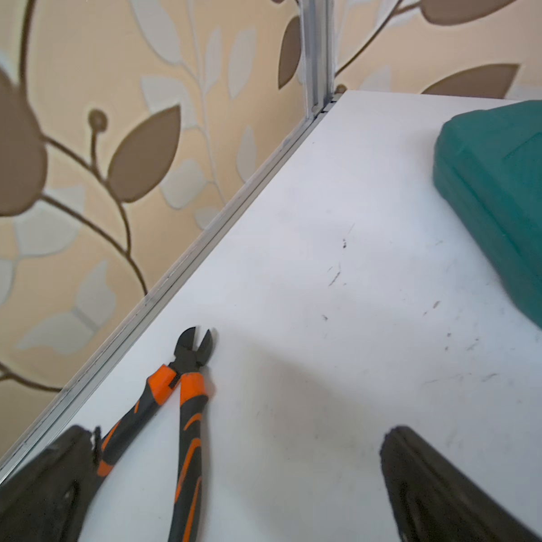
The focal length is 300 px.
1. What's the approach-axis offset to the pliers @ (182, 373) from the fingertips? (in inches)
4.3 inches.
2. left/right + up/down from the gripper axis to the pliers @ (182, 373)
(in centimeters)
Left by 4.4 centimeters, down by 8.2 centimeters.
